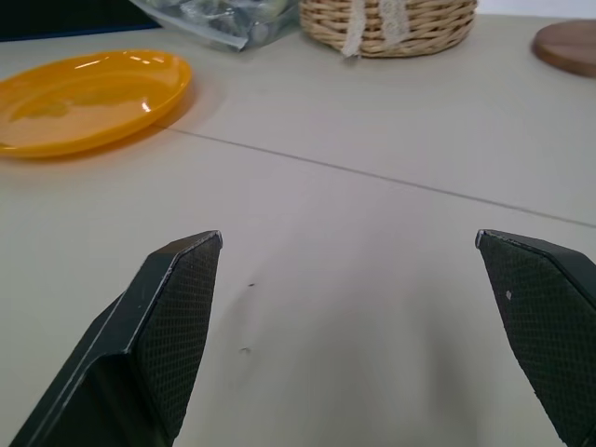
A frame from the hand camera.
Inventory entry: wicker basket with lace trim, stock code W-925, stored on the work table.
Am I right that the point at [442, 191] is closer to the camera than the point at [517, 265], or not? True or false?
false
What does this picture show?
Two dark gripper fingers are open over a pale tabletop, with an orange plate, a clear plastic bag, a wicker basket and a round brown object farther back.
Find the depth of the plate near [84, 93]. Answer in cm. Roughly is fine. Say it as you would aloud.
thirty-six centimetres
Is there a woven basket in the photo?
Yes, there is.
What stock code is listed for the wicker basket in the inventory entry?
The stock code listed is W-925.
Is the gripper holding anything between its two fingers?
No, it's empty.
